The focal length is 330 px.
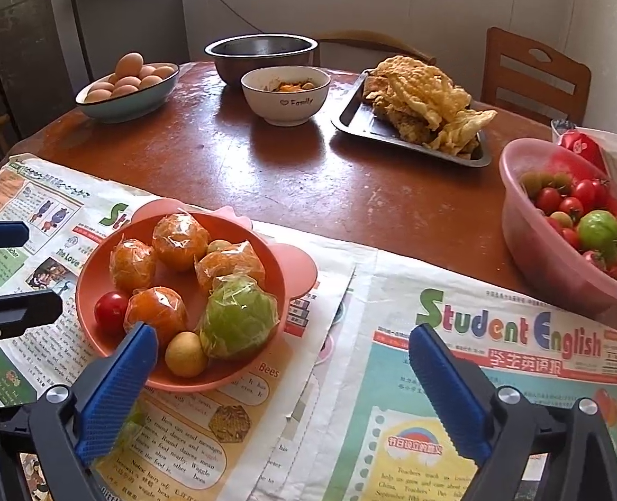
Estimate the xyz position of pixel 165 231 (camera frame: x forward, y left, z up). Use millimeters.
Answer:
(211, 100, 13)

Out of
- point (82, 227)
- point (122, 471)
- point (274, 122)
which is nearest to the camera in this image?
point (122, 471)

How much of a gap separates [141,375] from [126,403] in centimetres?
1.4

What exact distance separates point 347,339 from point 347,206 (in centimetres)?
13.5

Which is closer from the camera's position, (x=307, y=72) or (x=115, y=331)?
(x=115, y=331)

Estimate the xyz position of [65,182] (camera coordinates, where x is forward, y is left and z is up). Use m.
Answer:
(0.307, 0.293, 0.081)

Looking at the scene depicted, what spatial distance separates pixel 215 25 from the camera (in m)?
1.019

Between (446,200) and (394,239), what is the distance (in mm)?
89

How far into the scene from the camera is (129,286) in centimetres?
19.4

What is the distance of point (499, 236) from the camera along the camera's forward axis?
0.281 meters

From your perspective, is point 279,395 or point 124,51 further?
point 124,51

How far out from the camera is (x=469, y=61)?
0.953m

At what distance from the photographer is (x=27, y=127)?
0.782 meters

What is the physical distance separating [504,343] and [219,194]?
0.279m

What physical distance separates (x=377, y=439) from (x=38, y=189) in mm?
445

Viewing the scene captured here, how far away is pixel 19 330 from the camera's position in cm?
9.6

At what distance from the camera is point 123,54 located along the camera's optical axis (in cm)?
77.1

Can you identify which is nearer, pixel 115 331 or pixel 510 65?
pixel 115 331

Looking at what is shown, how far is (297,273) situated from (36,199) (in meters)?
0.339

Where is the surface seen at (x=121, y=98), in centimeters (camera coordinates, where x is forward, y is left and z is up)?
(37.0, 26.3, 21.7)

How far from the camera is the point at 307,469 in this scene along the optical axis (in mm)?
151

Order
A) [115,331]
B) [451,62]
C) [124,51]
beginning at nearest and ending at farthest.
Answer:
[115,331] < [124,51] < [451,62]

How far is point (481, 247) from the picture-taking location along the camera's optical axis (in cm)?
26.9
